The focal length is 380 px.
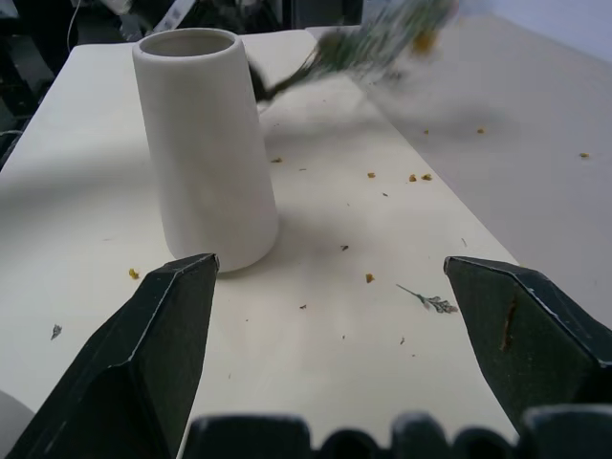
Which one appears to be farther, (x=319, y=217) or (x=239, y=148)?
(x=319, y=217)

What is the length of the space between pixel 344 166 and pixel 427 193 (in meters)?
0.081

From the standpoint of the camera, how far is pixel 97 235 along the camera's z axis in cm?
29.1

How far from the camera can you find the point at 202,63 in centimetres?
17.3

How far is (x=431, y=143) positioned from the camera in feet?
1.304

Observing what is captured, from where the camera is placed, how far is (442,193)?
1.094 ft

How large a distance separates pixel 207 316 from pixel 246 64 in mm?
146

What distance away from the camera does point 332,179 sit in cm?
34.4

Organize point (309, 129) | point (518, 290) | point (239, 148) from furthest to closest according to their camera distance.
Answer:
point (309, 129), point (239, 148), point (518, 290)

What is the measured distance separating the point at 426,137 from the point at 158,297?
392mm

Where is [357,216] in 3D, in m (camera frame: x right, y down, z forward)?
(0.045, -0.011, 0.305)

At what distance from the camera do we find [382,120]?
1.409 feet

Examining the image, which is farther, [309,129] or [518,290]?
[309,129]

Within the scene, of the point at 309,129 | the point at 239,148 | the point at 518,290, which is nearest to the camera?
the point at 518,290

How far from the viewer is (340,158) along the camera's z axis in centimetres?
37.1

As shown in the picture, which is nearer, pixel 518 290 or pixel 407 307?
pixel 518 290

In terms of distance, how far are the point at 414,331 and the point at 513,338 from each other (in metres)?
0.165

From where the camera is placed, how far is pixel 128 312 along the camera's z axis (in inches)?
2.58

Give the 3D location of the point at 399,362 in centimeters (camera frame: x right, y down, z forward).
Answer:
(5.6, 7.6, 21.5)

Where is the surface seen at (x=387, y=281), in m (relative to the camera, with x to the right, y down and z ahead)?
(0.060, 0.036, 0.259)

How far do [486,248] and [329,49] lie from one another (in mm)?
215

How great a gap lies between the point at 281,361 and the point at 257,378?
0.016 meters

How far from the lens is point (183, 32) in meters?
0.201
